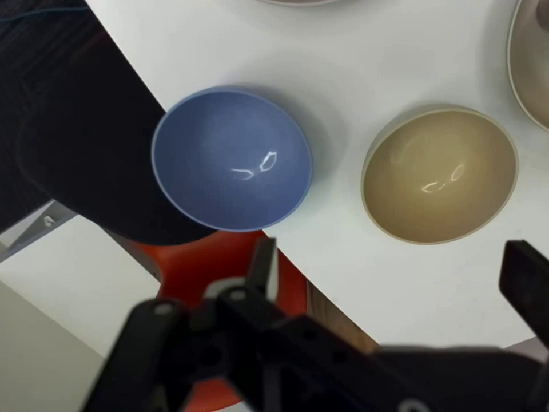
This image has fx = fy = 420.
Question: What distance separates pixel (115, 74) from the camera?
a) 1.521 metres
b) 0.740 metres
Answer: b)

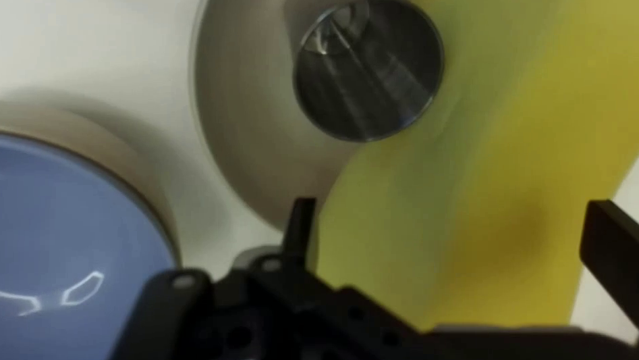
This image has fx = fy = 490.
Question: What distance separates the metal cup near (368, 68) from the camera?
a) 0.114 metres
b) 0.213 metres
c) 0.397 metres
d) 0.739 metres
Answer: b)

